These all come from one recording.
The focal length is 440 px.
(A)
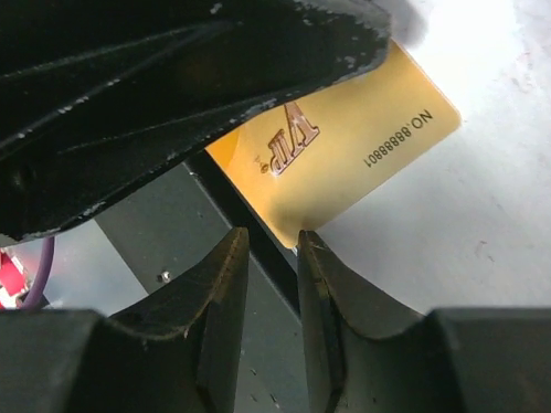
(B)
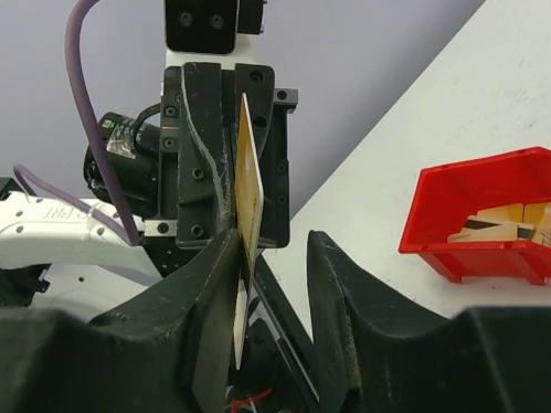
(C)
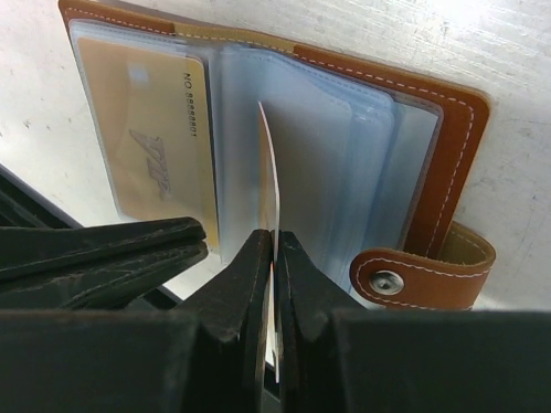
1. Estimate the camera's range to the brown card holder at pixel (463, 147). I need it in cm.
11.1 cm or so.
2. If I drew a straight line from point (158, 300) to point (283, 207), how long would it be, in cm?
Approximately 17.4 cm.
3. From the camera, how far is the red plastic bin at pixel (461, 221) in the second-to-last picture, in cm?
Approximately 53.7 cm.
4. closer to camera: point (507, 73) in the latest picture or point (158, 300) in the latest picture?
Point (507, 73) in the latest picture.
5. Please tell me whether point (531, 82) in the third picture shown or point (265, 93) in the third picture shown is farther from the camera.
Point (265, 93) in the third picture shown.
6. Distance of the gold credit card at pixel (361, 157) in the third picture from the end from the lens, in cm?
I'd say 12.0 cm.
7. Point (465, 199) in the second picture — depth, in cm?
Close to 52.8 cm.
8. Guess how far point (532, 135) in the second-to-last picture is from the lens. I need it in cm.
Estimated at 54.2 cm.
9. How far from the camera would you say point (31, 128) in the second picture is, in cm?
The depth is 68.6 cm.
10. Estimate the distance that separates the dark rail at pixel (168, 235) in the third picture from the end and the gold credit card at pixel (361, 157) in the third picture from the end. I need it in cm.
It comes to 13.9 cm.
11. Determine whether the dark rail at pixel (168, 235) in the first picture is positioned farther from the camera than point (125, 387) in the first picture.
yes
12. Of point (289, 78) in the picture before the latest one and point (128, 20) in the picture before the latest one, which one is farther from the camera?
Point (289, 78) in the picture before the latest one lies farther out.
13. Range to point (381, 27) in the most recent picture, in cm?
11.2 cm from the camera.
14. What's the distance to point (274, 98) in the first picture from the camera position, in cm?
Roughly 8.4 cm from the viewpoint.
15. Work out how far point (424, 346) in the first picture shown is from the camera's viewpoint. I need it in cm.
3.7 cm, roughly.
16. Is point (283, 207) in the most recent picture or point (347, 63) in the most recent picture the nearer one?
Point (347, 63) in the most recent picture is the nearer one.
